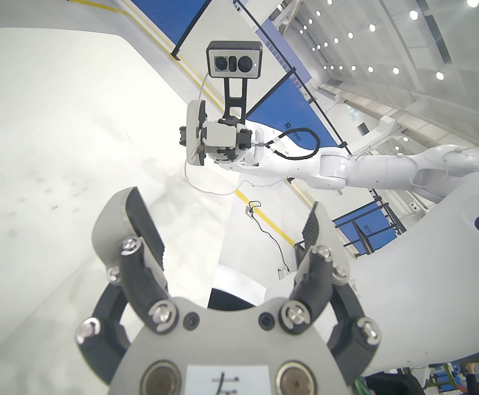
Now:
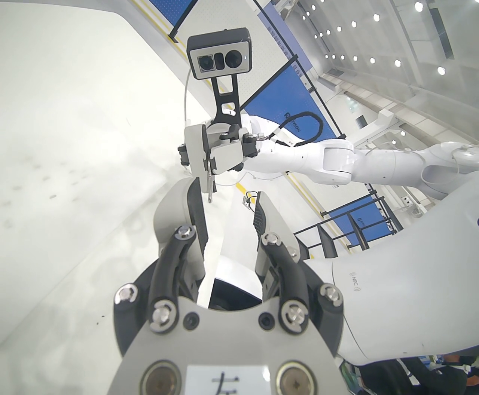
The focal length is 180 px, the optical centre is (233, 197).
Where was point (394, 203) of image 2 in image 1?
[401, 209]
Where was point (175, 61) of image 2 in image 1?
[176, 78]
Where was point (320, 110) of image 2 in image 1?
[320, 119]
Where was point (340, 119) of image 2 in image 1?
[340, 128]
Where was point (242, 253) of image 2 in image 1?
[246, 263]
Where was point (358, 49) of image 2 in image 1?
[356, 59]
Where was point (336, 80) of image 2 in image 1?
[336, 90]
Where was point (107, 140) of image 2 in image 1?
[108, 154]
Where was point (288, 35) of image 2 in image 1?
[286, 49]
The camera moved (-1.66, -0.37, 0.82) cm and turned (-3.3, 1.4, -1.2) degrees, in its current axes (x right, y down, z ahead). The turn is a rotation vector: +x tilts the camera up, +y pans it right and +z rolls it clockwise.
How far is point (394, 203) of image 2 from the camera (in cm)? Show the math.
In image 1: (401, 209)
Lens distortion: too large to triangulate
Depth by eye ≈ 436.3 cm
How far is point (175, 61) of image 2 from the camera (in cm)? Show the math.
In image 1: (176, 78)
Lens distortion: too large to triangulate
Depth by eye ≈ 223.3 cm
